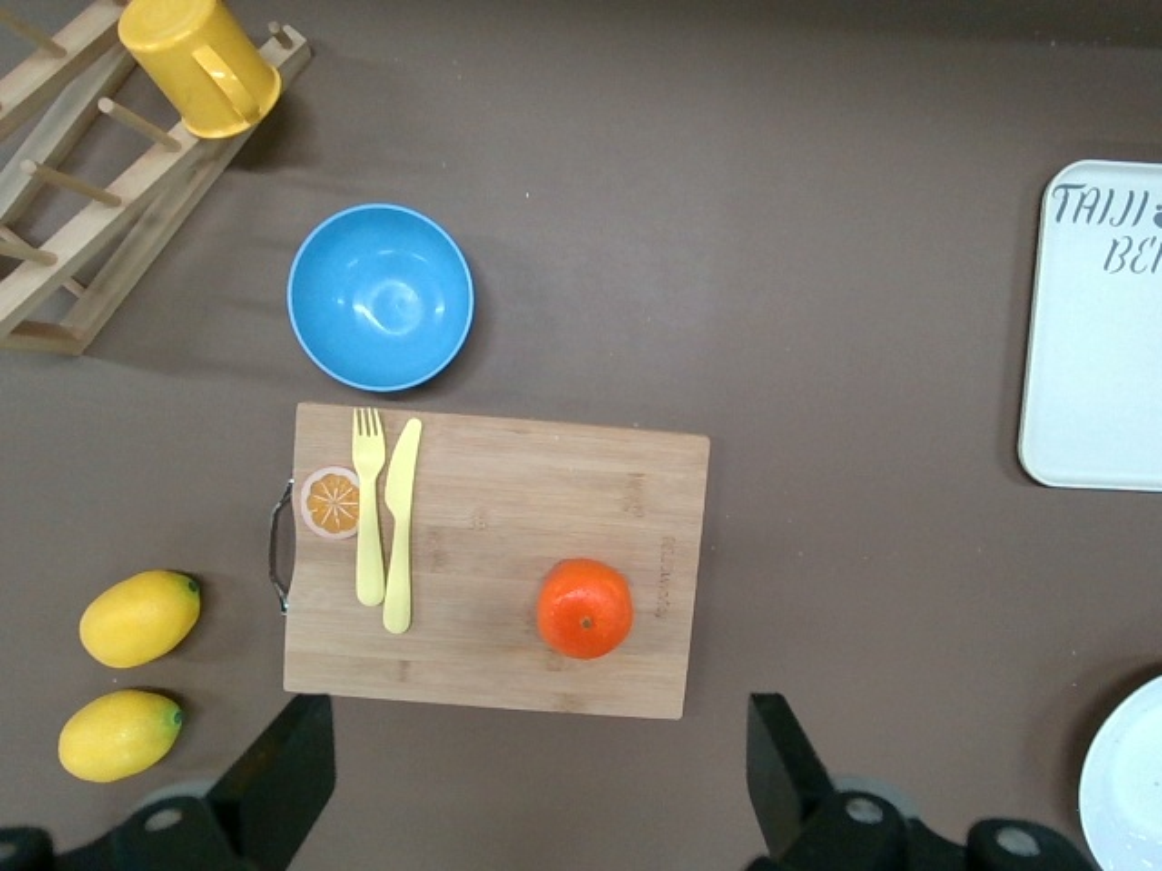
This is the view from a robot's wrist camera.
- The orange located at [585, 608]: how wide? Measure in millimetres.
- ~71 mm.
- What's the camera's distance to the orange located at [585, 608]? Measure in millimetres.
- ~513 mm.
